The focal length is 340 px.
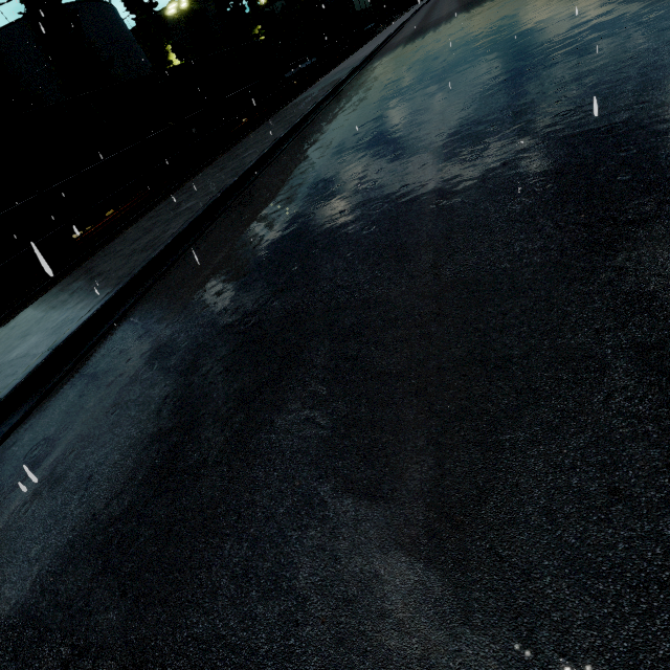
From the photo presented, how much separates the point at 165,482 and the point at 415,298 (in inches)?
96.1

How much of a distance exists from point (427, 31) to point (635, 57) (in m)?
23.4

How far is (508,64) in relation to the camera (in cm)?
709

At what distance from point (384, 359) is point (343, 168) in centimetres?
556

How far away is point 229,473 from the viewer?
2.33 metres

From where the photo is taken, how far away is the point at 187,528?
2158 mm

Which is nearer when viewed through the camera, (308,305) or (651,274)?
(651,274)

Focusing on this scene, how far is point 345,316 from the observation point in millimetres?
3078

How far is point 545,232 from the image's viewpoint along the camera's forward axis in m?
2.73

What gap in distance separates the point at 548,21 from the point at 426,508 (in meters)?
12.1

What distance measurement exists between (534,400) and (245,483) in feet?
6.00

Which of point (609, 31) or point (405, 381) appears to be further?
point (609, 31)

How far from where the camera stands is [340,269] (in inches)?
148

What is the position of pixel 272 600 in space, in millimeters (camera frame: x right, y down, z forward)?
(-306, 1303, 1645)

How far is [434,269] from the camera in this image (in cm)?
302

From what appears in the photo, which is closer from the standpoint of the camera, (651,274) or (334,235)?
(651,274)

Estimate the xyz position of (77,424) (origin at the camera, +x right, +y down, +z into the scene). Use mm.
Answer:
(-2905, 1012, 3787)

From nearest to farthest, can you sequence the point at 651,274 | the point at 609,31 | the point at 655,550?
the point at 655,550 < the point at 651,274 < the point at 609,31

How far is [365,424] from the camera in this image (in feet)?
7.04

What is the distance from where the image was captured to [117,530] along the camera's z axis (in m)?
2.40

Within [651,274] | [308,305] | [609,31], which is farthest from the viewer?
[609,31]

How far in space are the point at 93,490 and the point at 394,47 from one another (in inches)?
1239

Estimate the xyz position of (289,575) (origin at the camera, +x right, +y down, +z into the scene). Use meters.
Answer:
(-0.23, 1.22, 1.69)
